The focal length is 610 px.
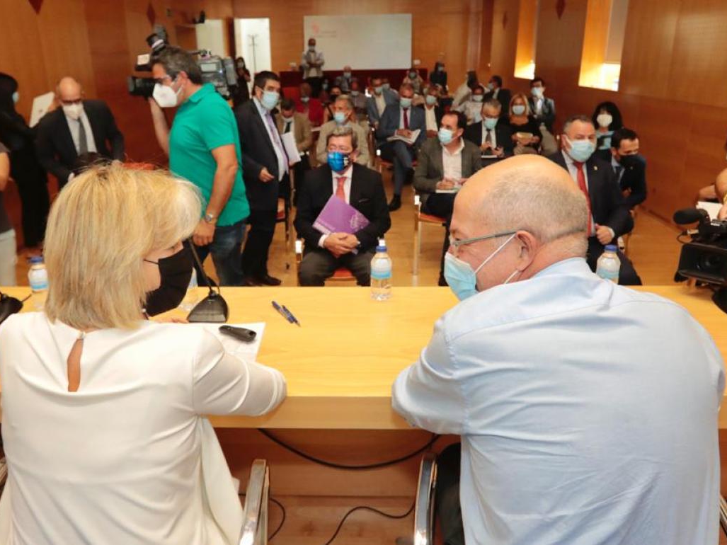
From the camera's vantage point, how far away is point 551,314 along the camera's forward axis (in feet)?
3.44

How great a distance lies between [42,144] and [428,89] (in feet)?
20.3

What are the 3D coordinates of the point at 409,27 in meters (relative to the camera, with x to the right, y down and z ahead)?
(1.08, -5.78, 14.34)

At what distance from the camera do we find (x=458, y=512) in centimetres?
148

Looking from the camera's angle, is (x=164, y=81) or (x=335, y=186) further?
(x=335, y=186)

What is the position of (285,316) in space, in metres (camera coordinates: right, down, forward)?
(-0.26, 0.14, 1.97)

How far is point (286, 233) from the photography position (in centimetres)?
505

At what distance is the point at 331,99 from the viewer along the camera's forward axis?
34.5 feet

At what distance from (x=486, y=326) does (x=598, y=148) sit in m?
5.20

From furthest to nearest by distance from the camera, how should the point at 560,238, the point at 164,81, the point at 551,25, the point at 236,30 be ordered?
the point at 236,30 → the point at 551,25 → the point at 164,81 → the point at 560,238

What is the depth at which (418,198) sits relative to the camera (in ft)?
15.3

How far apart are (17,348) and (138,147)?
26.2 feet

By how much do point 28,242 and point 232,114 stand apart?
11.0 feet

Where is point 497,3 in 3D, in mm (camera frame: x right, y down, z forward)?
(2977, -6014, 13673)

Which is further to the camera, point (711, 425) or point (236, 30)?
point (236, 30)

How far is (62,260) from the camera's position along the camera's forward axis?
117 centimetres

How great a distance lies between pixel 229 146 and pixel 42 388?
2.01m

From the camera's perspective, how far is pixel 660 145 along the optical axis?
6.58 m

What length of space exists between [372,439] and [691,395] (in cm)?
133

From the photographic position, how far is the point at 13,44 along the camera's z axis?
5.29 m

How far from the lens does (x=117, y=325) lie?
116 cm

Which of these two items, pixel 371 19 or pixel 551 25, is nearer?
pixel 551 25

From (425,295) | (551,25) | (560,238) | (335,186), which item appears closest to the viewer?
(560,238)
